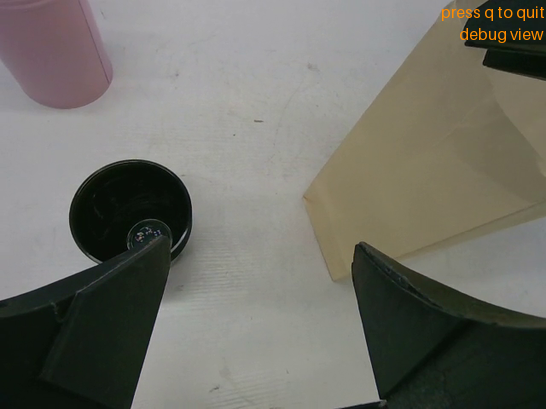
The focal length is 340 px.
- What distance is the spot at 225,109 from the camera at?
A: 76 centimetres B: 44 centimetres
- B
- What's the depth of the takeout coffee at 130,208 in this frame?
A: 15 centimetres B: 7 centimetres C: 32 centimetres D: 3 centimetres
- C
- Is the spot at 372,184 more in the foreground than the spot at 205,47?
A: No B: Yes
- B
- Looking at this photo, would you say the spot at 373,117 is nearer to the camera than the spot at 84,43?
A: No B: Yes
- B
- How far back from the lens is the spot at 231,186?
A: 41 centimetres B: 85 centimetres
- A
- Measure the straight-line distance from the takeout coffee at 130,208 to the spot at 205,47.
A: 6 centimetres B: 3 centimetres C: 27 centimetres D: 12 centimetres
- C
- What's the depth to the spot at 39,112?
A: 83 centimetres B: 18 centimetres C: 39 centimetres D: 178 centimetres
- C
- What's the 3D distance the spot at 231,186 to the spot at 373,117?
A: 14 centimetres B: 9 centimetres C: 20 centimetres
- C
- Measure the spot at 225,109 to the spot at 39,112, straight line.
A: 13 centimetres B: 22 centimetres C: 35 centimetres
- B
